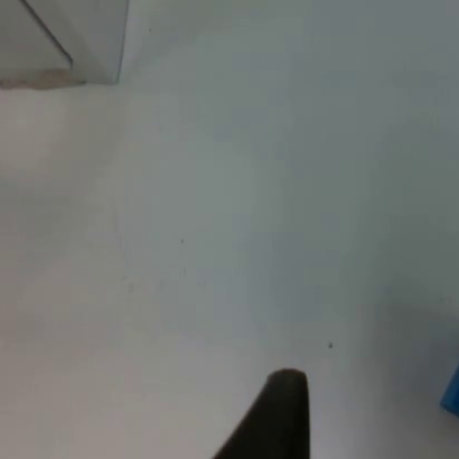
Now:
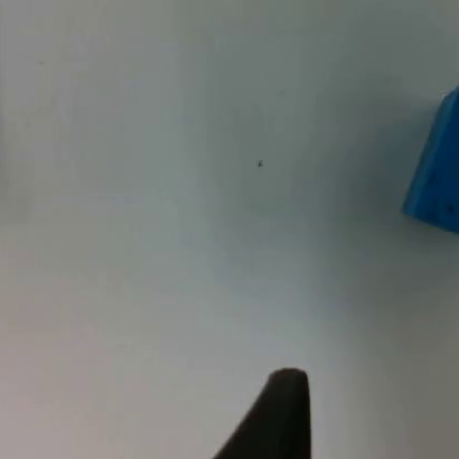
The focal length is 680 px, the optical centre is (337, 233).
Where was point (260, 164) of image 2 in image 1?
[329, 345]
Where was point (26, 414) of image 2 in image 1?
out of view
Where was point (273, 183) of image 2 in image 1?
[338, 363]
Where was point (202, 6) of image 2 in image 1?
[308, 223]
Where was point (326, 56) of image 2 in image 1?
[395, 273]
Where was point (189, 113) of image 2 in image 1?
[283, 298]
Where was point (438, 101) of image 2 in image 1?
out of view
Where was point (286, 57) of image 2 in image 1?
[364, 269]
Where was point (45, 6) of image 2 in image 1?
[194, 204]
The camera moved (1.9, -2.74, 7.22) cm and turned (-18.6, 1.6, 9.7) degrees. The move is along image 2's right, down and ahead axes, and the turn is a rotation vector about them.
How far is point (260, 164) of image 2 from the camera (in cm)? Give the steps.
Same point in image 1: (329, 345)
Lens distortion: small
Without the rotation = (329, 345) rotated by (18.6, -1.6, -9.7) degrees = (310, 125)
Parallax in x = 310 − 260 = 50 px
Pixels from centre = 310 − 337 = -27 px
Depth = (focal length × move right − pixels from centre × move ahead) ÷ parallax = (680 × 1.9 − (-27) × 7.22) ÷ 50 = (1292 − (-194.94)) ÷ 50 = 1486.94 ÷ 50 = 29.7 cm
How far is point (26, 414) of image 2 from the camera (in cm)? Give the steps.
Same point in image 1: out of view, so can't triangulate
Depth ≈ 29.3 cm
